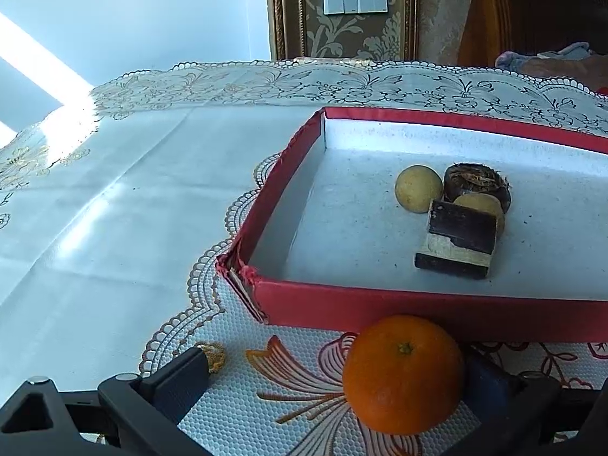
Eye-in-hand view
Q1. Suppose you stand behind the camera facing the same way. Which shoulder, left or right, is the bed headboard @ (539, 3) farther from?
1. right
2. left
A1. 2

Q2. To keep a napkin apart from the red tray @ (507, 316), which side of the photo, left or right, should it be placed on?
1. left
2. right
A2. 1

